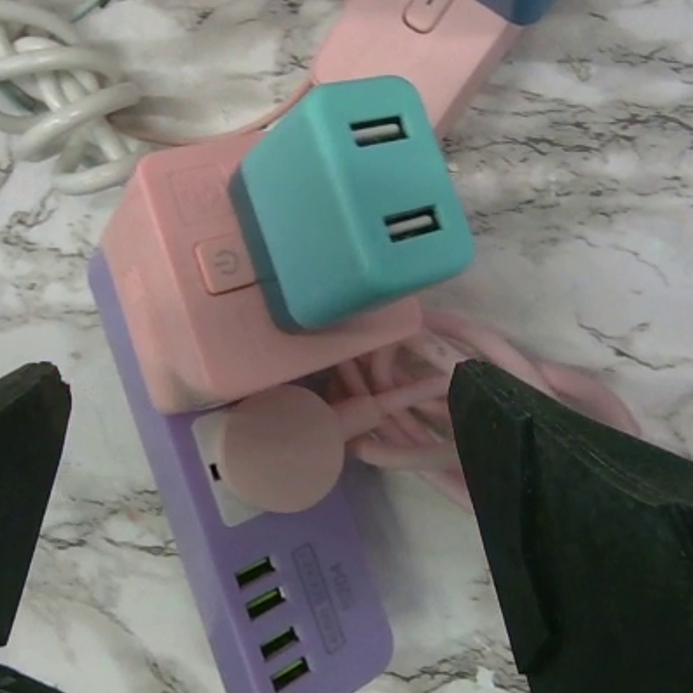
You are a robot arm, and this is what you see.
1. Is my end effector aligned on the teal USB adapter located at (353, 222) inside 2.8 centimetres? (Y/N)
N
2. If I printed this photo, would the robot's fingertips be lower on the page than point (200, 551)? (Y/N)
N
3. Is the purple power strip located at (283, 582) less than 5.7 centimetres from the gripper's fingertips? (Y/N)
N
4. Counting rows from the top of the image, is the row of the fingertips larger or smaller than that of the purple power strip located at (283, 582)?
smaller
